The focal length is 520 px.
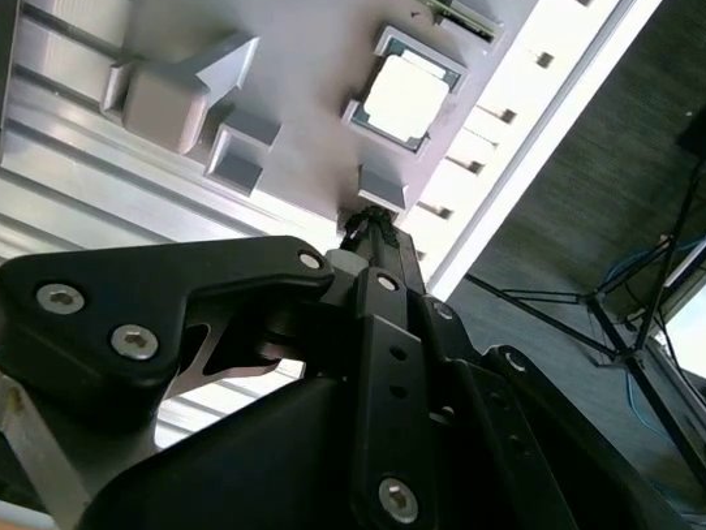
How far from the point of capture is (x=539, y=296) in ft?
4.282

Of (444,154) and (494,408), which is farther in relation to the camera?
(444,154)

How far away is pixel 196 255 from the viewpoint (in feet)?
0.324

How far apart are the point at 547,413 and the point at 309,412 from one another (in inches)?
2.15

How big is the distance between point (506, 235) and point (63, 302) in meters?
1.323

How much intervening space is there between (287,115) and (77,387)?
11.74 inches

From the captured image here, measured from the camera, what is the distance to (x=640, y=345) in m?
1.046

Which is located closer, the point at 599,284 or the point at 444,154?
the point at 444,154

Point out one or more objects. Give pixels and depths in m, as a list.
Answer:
- cpu (407, 97): 0.321 m

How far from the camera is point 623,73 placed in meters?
1.111

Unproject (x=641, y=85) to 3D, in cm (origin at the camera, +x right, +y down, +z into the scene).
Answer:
(62.4, -38.9, 112.4)

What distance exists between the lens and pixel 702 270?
3.920ft

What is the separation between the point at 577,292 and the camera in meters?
1.414

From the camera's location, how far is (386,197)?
335 millimetres

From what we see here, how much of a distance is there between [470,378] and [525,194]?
4.096 ft

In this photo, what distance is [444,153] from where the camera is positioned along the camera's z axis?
35.4cm

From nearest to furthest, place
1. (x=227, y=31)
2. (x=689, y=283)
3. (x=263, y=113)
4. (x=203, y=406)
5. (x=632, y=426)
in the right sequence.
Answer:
(x=227, y=31), (x=263, y=113), (x=203, y=406), (x=689, y=283), (x=632, y=426)

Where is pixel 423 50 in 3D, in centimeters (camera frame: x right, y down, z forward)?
(4.2, -12.8, 31.0)
